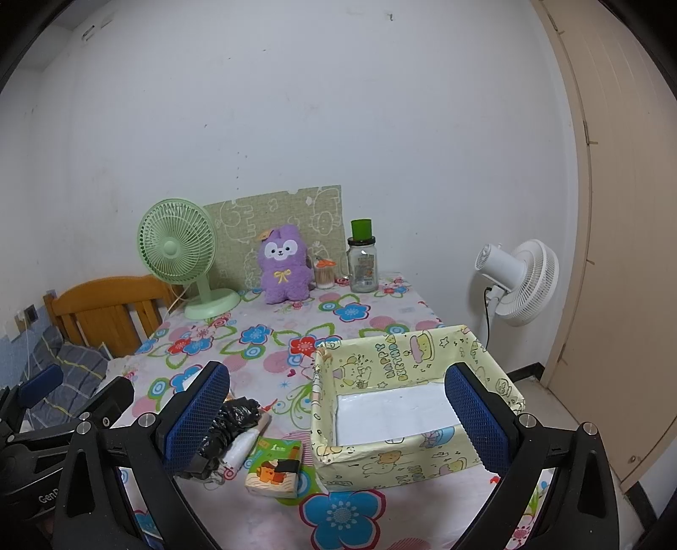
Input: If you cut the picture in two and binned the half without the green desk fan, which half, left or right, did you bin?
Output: Right
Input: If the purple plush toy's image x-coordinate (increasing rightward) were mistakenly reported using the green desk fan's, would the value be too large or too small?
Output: Too small
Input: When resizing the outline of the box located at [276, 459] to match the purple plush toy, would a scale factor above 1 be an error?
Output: No
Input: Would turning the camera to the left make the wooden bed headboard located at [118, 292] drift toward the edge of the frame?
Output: No
